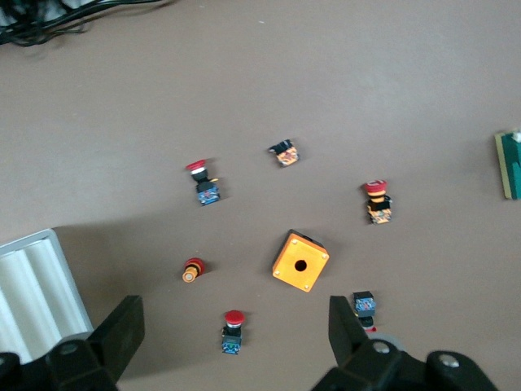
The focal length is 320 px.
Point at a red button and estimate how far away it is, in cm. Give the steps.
Location: (234, 333)
Endpoints: (229, 354), (235, 310)
Size in the image = sqrt((235 - 229)^2 + (354 - 310)^2) = 44 px
True size: about 8.5 cm
Depth = focal length * true size / size in the image = 320 * 8.5 / 44 = 61.8 cm
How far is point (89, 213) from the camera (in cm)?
60.5
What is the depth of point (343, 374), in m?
0.086
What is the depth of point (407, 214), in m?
0.591
